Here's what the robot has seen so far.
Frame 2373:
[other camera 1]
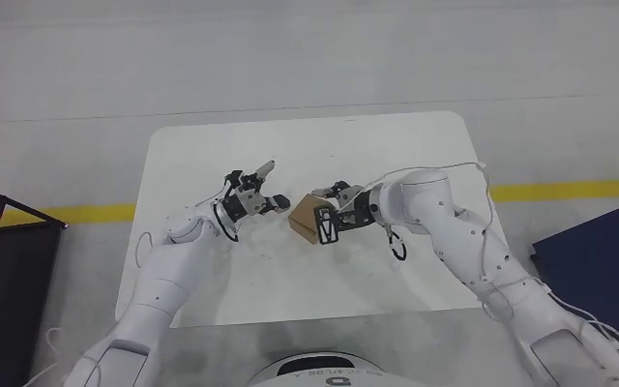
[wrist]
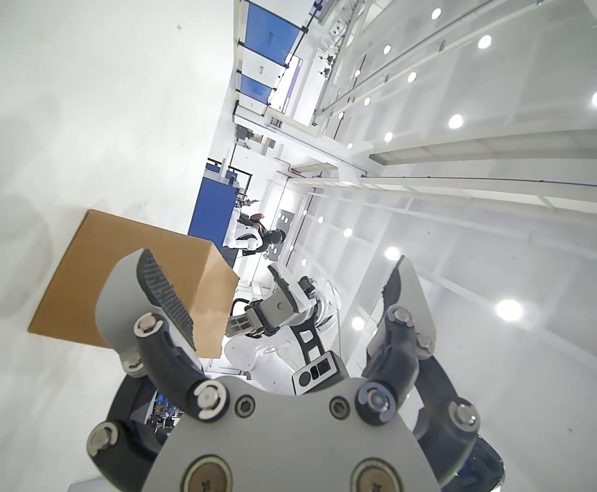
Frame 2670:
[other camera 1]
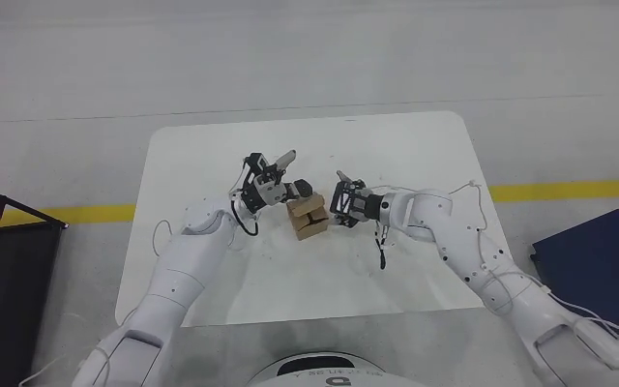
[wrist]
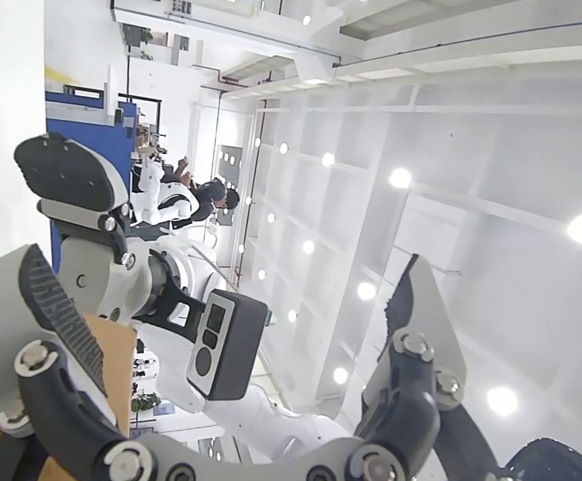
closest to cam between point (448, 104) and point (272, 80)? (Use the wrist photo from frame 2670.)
point (448, 104)
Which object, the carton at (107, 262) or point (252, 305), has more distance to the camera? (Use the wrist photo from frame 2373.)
point (252, 305)
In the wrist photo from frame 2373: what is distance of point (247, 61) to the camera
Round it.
4.6m
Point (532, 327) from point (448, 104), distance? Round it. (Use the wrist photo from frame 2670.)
4.7m
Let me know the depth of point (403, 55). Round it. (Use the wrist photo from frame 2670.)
6.3m
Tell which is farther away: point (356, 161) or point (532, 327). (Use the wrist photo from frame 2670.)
point (356, 161)
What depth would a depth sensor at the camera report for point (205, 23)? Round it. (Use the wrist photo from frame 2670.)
6.6m
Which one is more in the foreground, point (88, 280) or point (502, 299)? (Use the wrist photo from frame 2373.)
point (88, 280)
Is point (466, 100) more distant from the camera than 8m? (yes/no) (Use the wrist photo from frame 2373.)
no
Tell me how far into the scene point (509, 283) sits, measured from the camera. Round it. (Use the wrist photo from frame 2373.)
5.4m
